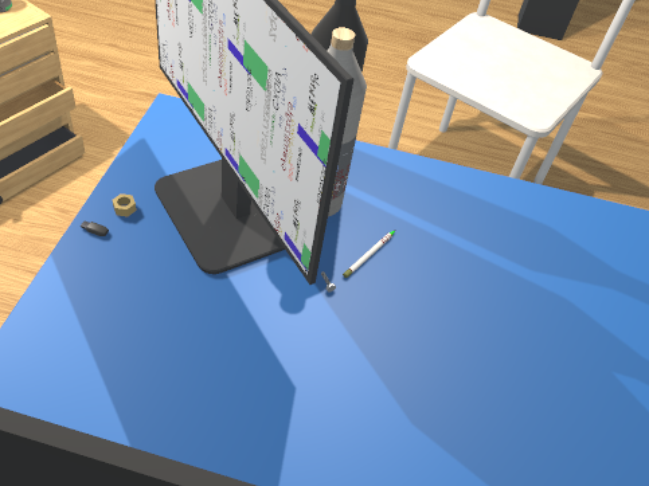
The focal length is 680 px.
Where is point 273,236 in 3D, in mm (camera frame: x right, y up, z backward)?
(-80, 10, -1051)

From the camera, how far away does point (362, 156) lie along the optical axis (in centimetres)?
121.6

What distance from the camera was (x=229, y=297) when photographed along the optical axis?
97.7cm

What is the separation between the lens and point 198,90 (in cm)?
99.7

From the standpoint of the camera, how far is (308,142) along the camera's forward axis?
2.432ft

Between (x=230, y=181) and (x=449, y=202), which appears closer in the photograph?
(x=230, y=181)

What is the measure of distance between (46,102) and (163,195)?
3.429 ft

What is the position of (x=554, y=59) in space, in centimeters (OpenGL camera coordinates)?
(66.3, 53.2, -200.7)

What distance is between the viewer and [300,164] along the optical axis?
776mm

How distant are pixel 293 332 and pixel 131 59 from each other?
1.907m

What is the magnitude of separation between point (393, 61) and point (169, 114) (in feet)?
5.491

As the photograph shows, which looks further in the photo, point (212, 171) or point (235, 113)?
point (212, 171)

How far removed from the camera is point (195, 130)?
1207mm

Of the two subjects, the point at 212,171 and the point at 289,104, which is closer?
the point at 289,104

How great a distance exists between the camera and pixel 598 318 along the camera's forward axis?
3.411 feet

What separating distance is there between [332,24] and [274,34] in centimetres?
29.2

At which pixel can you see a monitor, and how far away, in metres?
(242, 101), 0.864 metres

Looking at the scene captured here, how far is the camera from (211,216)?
1.062 m
